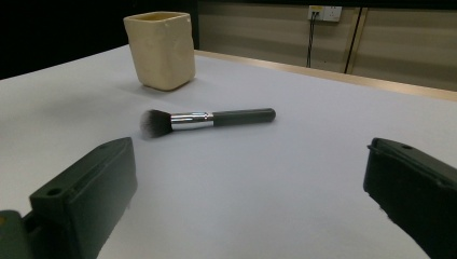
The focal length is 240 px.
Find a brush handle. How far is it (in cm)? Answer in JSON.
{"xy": [259, 116], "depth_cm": 29.2}
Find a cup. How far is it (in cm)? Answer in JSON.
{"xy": [158, 29], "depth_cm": 32.7}
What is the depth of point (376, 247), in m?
0.162
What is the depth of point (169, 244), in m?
0.170
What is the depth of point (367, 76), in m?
1.358
